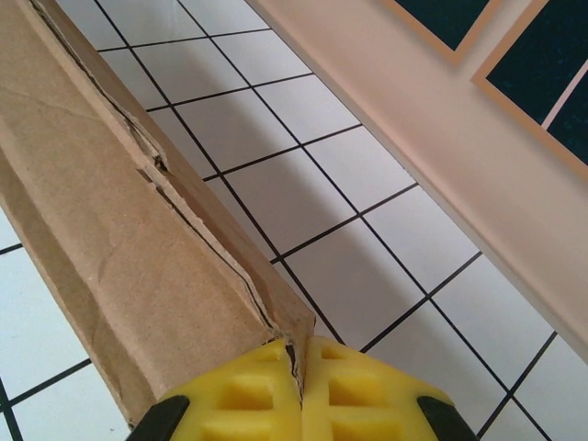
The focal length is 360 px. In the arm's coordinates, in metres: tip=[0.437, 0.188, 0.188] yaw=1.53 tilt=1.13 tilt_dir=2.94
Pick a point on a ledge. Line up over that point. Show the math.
Ledge: at (441, 120)
Spot straight below the gripper: (215, 436)
Error right in the image ≈ 0.205 m
Error up in the image ≈ 0.303 m
Image right, in the arm's axes = (cos(yaw), sin(yaw)) = (cos(1.53), sin(1.53)) = (0.041, 0.999)
Image up, in the arm's axes = (-sin(yaw), cos(yaw)) = (-0.999, 0.041)
Move = error right × image right + error up × image up = 0.205 × (0.041, 0.999) + 0.303 × (-0.999, 0.041) = (-0.294, 0.217) m
New position = tip + move = (0.437, 0.188) + (-0.294, 0.217) = (0.143, 0.405) m
Length of the move = √((-0.294)² + 0.217²) = 0.365 m
Lined up before moving (within 0.02 m)? 0.365 ≥ 0.02, so no
